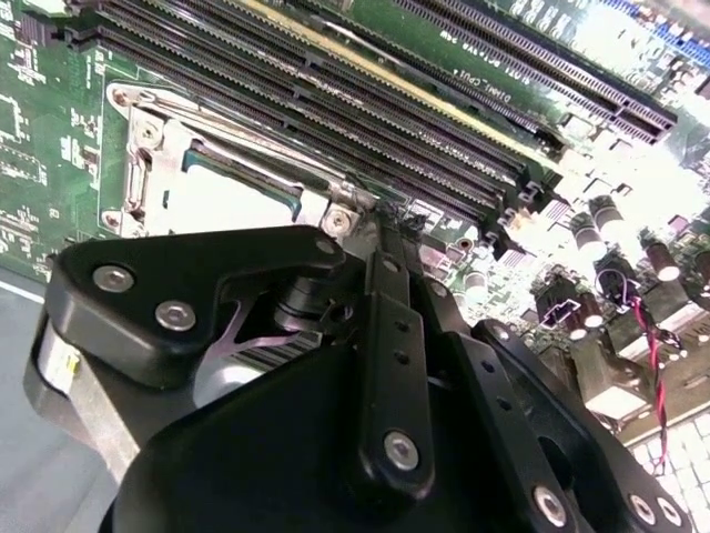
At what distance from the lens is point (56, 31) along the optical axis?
0.382 ft

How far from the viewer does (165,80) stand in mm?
138

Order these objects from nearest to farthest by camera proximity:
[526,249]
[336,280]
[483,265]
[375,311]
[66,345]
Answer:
1. [66,345]
2. [375,311]
3. [336,280]
4. [526,249]
5. [483,265]

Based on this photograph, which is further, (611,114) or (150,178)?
(150,178)

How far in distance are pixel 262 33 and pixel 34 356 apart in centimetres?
9.6

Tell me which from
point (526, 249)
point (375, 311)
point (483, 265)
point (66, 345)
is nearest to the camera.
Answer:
point (66, 345)

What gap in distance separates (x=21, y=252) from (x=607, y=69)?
0.793ft

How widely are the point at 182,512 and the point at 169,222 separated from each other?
0.13 m

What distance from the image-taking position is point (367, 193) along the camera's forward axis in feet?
0.49

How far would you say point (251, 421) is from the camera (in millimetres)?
64

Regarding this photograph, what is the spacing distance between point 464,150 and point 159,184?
105 mm

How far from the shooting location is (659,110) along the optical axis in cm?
11.1

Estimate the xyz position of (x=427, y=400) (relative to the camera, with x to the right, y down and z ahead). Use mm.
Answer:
(13, 23, 74)

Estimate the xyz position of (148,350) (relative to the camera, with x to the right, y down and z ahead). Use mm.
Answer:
(-31, 13, 66)

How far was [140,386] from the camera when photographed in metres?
0.07

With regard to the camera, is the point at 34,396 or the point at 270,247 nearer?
the point at 34,396

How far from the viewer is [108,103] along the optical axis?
14.6 centimetres

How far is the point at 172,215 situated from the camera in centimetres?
16.3

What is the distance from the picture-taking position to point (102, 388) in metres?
0.07

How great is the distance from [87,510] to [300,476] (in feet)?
0.51

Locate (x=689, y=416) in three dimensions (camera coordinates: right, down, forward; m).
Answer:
(0.110, 0.050, 0.142)

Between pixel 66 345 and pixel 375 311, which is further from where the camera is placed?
pixel 375 311

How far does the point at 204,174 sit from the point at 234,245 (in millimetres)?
64
